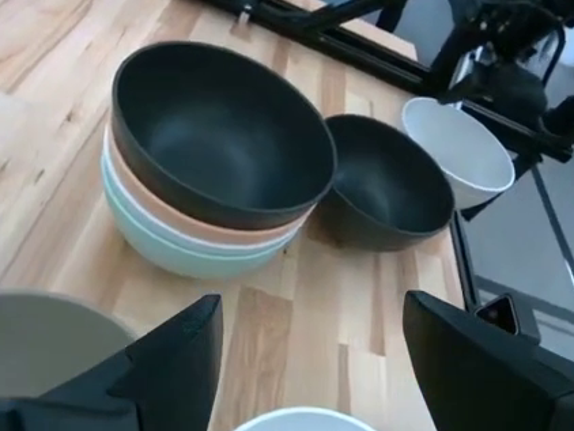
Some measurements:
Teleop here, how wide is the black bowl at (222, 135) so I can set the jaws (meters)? 0.150 m
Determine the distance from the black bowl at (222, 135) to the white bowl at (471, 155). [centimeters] 36.4 cm
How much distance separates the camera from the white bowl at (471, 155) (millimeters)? 562 mm
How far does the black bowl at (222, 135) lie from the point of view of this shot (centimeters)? 35.0 cm
